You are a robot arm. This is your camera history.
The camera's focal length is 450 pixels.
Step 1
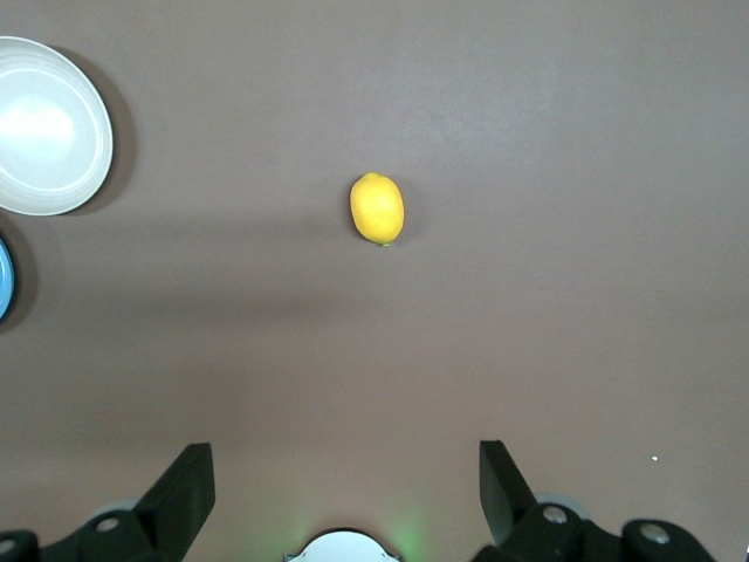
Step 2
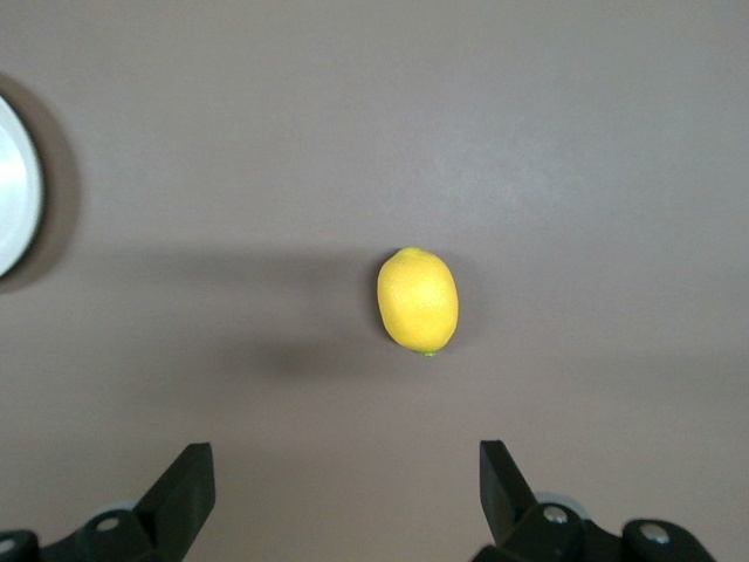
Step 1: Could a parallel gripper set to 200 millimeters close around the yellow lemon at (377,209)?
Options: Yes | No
Yes
